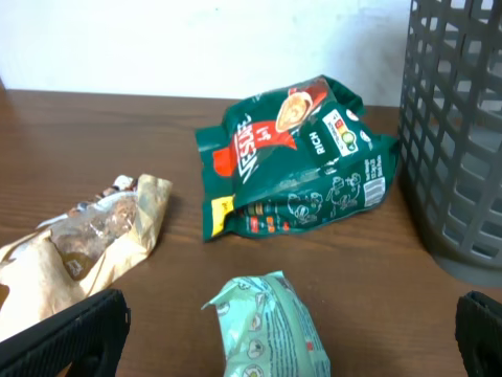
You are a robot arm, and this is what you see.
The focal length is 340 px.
Estimate depth: the small teal packet. [centimetres] 20.1 centimeters.
In the end effector's frame, what is the left/right and up/down move toward the small teal packet? [centimetres] Left by 1.0 centimeters and down by 10.1 centimeters.
